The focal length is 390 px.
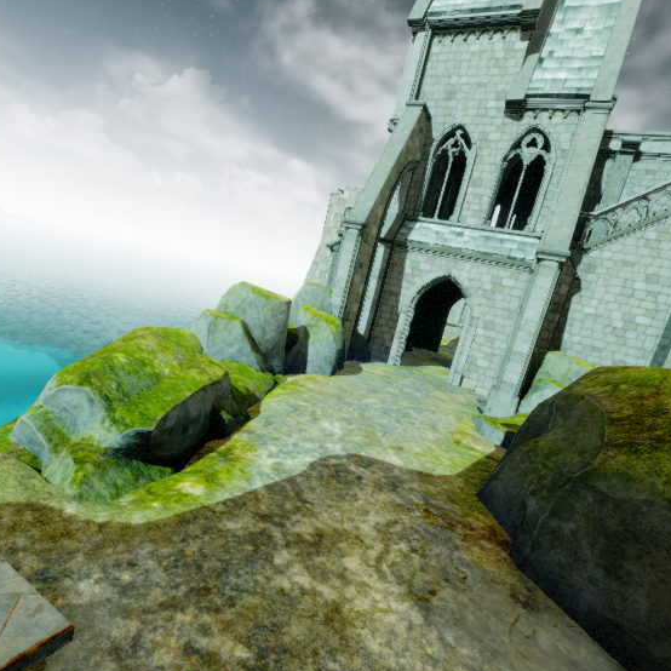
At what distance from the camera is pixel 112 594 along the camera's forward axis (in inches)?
133

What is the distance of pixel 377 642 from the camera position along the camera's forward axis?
368 cm

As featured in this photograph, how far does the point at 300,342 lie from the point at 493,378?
30.0 feet

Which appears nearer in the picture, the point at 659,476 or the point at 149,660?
the point at 149,660

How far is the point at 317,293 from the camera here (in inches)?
626

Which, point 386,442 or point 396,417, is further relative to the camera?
point 396,417

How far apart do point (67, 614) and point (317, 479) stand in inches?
157

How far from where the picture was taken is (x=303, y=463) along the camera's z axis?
274 inches

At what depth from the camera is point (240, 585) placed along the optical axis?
154 inches

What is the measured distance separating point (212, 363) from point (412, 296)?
41.8ft

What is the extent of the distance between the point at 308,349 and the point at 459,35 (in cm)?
1618

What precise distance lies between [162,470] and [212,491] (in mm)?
1086

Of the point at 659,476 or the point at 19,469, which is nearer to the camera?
the point at 19,469

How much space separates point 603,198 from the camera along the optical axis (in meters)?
19.0

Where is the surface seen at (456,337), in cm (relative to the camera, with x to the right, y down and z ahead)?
(1208, 34, 3998)

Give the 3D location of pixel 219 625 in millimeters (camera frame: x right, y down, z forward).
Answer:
(-1083, 2711, 3414)

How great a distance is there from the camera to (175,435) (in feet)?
20.6

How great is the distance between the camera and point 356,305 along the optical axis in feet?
56.2

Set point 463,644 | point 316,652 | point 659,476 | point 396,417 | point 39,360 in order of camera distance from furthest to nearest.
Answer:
point 39,360
point 396,417
point 659,476
point 463,644
point 316,652

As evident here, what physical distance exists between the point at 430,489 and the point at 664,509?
333 cm

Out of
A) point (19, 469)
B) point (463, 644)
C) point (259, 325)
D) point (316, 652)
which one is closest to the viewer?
point (316, 652)

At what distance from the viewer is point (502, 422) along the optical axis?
449 inches

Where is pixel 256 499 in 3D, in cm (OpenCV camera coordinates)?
(-117, 242, 550)
